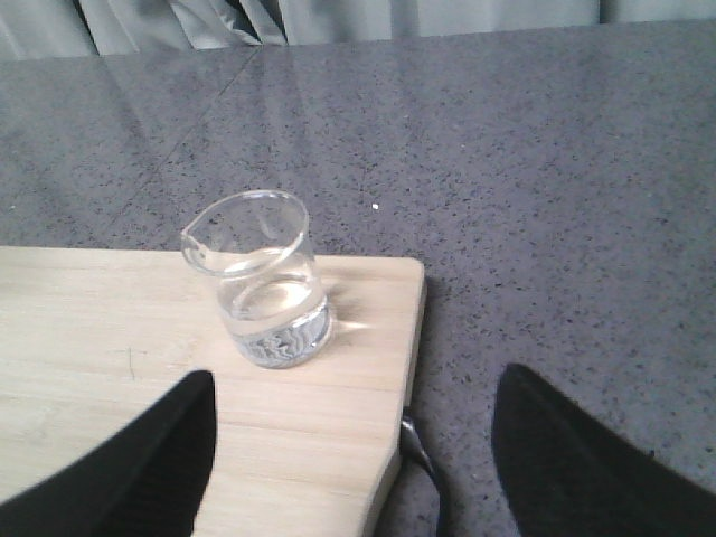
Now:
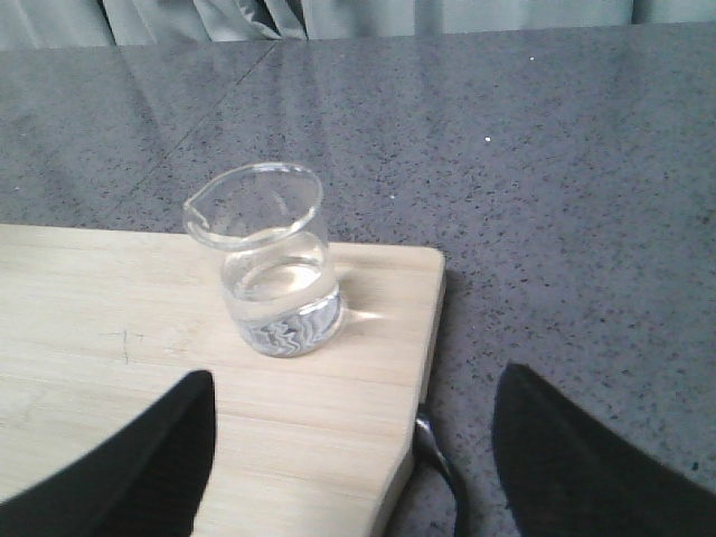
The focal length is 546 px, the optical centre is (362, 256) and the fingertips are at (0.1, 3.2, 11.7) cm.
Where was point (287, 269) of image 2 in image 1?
[279, 286]
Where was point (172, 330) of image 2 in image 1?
[174, 346]
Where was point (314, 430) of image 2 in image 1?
[309, 435]
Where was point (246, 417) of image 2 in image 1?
[246, 426]
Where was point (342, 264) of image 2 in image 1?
[330, 277]
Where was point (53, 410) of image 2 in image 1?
[67, 426]
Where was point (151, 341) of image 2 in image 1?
[155, 357]
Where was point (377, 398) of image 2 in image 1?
[366, 404]
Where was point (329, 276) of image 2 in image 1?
[318, 291]
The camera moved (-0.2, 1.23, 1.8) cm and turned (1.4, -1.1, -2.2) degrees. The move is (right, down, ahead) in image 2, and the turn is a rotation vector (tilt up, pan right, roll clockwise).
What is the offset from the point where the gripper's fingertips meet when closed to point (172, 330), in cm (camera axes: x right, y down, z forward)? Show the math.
Match in image 1: (174, 346)
Lens distortion: small
Without the rotation = (174, 346) rotated by (-1.4, 1.1, 2.2) degrees = (181, 352)
Shift in y = 352 - 330 = 22 px
Pixels from centre = 352 - 256 = 96 px
Depth = (focal length * move down - pixels from centre * move ahead) / shift = (546 * 1.23 - 96 * 1.8) / 22 = (671.58 - 172.8) / 22 = 498.78 / 22 = 22.7 cm
Right of the camera = (x - centre x) * depth / focal length = (172 - 362) * 22.7 / 546 = -7.9 cm
Down from the camera = (y - centre y) * depth / focal length = (330 - 256) * 22.7 / 546 = 3.1 cm
Offset = (right, down, depth) - fingertips = (-7.9, 3.1, 22.7) - (0.1, 3.2, 11.7) = (-8.0, -0.1, 11.0) cm
Is that point where the fingertips would close? no
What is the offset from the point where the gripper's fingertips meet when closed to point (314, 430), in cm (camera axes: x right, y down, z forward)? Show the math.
Match in image 1: (309, 435)
Lens distortion: small
Without the rotation = (309, 435) rotated by (-1.4, 1.1, 2.2) degrees = (312, 448)
Shift in y = 448 - 430 = 18 px
Pixels from centre = 448 - 256 = 192 px
Depth = (focal length * move down - pixels from centre * move ahead) / shift = (546 * 1.23 - 192 * 1.8) / 18 = (671.58 - 345.6) / 18 = 325.98 / 18 = 18.1 cm
Right of the camera = (x - centre x) * depth / focal length = (314 - 362) * 18.1 / 546 = -1.6 cm
Down from the camera = (y - centre y) * depth / focal length = (430 - 256) * 18.1 / 546 = 5.8 cm
Offset = (right, down, depth) - fingertips = (-1.6, 5.8, 18.1) - (0.1, 3.2, 11.7) = (-1.7, 2.6, 6.4) cm
Is that point where the fingertips would close? no
